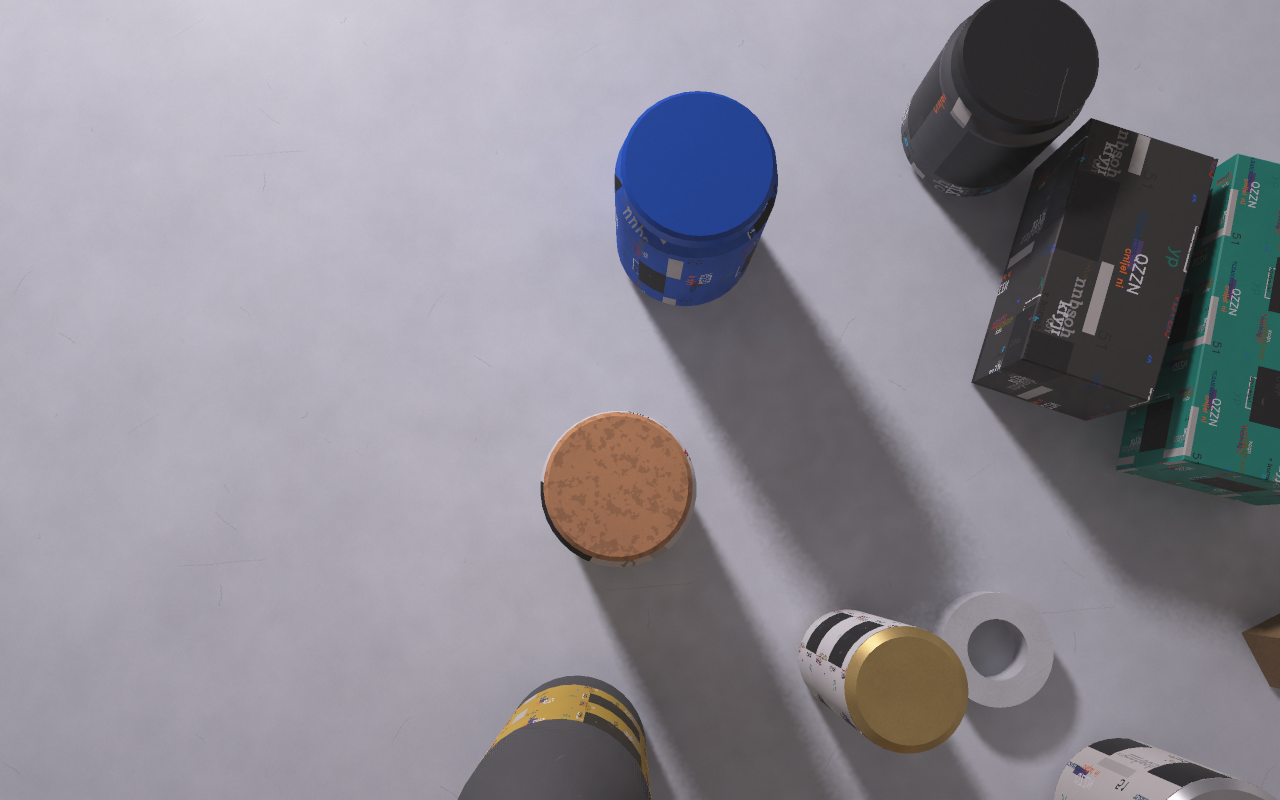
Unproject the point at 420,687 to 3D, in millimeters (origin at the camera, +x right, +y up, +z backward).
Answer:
(-119, -155, -588)

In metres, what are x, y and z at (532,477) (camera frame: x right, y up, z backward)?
(-0.060, -0.043, -0.604)

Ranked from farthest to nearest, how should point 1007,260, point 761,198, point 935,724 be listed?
1. point 1007,260
2. point 761,198
3. point 935,724

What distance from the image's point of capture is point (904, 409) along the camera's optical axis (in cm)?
61.1

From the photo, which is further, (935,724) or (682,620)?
(682,620)

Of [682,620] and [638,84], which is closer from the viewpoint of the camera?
[682,620]

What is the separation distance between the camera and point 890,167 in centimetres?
63.0

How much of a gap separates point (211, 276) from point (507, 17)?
228 mm

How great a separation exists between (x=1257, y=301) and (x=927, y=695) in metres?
0.27

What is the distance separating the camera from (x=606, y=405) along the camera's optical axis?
610 millimetres

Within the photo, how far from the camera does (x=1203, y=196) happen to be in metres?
0.55

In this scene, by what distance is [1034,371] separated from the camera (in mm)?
549

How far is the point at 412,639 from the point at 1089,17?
1.742 feet

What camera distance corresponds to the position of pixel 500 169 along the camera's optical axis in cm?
62.7

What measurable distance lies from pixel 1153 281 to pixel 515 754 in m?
0.38

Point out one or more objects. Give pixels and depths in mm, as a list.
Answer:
- can [885,679]: 460 mm
- box [1096,273]: 542 mm

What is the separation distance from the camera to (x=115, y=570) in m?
0.59

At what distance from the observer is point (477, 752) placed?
58.4 centimetres
